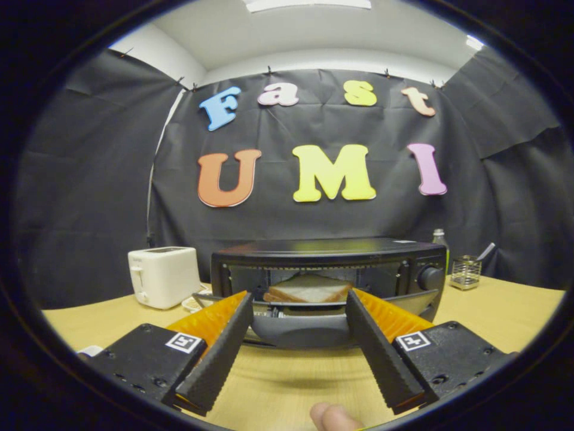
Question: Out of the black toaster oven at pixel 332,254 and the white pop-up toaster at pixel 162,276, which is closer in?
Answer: Should be the black toaster oven.

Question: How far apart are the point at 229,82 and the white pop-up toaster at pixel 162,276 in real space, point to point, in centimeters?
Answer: The distance is about 132.6 centimeters.

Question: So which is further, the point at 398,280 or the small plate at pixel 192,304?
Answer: The small plate at pixel 192,304 is further away.

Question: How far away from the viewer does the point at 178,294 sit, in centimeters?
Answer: 41.6 centimeters or so.

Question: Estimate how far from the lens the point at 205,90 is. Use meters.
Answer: 0.982 meters or so.

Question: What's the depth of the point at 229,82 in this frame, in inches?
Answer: Roughly 38.4 inches.

